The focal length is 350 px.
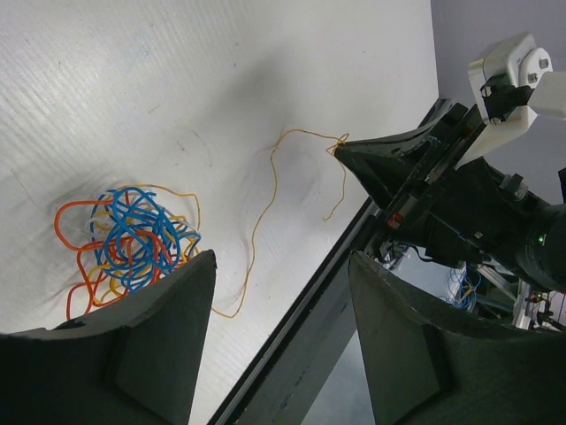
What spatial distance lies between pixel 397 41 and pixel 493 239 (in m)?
0.353

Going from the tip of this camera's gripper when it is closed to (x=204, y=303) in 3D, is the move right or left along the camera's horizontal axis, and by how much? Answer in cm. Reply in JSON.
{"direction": "left", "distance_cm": 2.8}

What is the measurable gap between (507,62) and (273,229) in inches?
9.52

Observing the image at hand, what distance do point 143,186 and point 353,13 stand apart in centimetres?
31.8

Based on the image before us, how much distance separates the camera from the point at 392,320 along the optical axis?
0.291 ft

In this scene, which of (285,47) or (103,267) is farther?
(285,47)

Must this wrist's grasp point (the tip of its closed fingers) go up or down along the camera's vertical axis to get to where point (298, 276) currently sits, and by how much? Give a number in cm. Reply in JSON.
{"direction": "down", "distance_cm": 5.2}

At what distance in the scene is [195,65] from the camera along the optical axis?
0.263m

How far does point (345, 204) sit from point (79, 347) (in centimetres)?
42.9

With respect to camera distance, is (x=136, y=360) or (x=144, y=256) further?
(x=144, y=256)

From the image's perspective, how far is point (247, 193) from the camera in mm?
328

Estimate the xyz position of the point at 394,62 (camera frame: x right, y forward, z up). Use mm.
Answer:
(157, 494, 223)

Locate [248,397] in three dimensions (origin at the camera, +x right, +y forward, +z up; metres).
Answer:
(-0.041, 0.388, -0.202)

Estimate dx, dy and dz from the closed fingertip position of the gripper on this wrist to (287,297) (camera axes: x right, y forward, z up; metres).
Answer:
(0.005, 0.257, -0.076)

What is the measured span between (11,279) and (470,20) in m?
0.709

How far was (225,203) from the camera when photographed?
0.309 m

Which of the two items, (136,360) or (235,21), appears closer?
(136,360)

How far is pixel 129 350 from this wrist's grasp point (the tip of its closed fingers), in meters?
0.088

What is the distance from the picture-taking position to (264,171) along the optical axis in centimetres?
34.0

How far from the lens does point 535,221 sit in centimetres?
23.1

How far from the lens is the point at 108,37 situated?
21.4 cm

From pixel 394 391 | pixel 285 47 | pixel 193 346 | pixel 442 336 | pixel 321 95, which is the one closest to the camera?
pixel 442 336

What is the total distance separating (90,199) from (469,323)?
227 mm

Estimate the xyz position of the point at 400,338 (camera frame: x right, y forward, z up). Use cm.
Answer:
(2.8, 8.3, -2.9)

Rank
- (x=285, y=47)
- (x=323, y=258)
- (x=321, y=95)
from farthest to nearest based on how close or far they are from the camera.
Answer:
1. (x=323, y=258)
2. (x=321, y=95)
3. (x=285, y=47)

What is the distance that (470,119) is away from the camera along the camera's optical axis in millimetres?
246

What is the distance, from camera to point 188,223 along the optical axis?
284 mm
